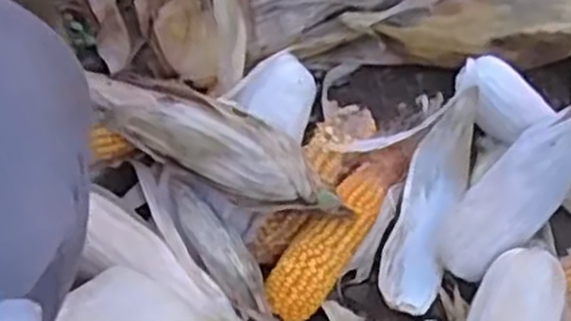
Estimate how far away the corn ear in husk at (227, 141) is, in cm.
70.1
